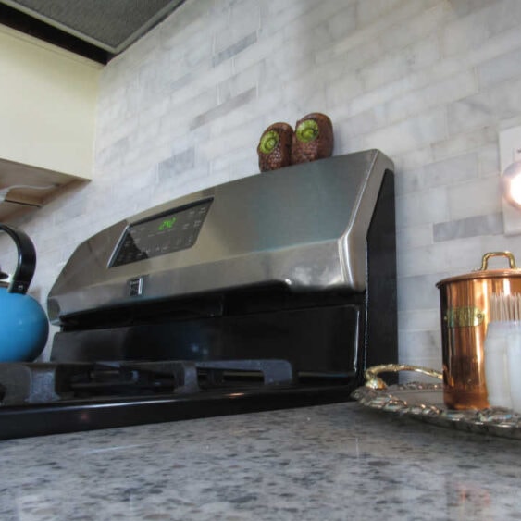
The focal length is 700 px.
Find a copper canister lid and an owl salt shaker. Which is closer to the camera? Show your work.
Copper canister lid: at (502, 271), depth ≈ 63.8 cm
Owl salt shaker: at (312, 138), depth ≈ 101.6 cm
Comparison: 63.8 < 101.6
Closer to the camera: copper canister lid
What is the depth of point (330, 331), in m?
0.858
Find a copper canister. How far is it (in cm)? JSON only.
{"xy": [475, 323], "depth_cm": 64.0}
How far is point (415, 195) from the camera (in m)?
0.959
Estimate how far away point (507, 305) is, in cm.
60.0
